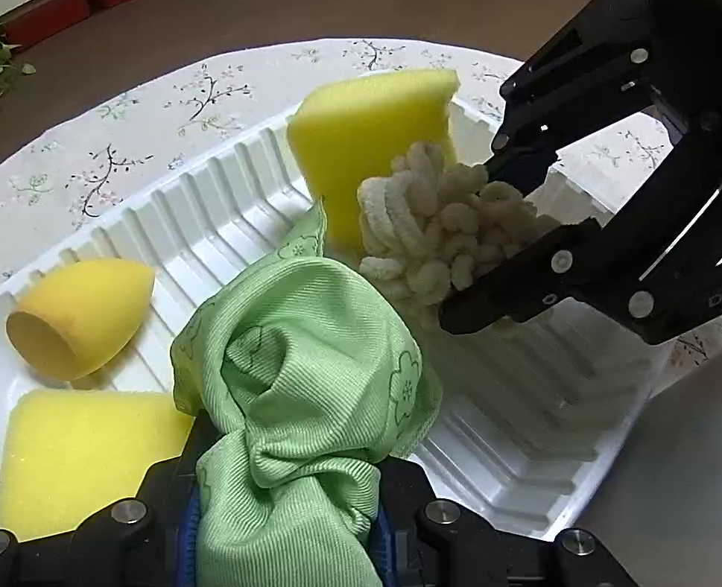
Question: Find the depth of the white ribbed tray at pixel (203, 210). In centimetres, please.
Answer: Around 18.7 cm.

Question: What distance separates the bunched green cloth at pixel (308, 384) from the point at (380, 126) (centimetres)?
Answer: Around 10.2 cm.

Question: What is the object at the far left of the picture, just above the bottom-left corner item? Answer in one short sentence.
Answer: It is a yellow teardrop-shaped sponge with a slanted flat end, like a makeup blender.

Question: What is the true 3D distance from the point at (197, 491) to the white ribbed tray at pixel (203, 210) (centimetres)?
Answer: Around 13.8 cm.

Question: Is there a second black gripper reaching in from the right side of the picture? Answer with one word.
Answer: Yes

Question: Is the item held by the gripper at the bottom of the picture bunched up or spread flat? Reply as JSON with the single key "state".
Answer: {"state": "bunched up"}

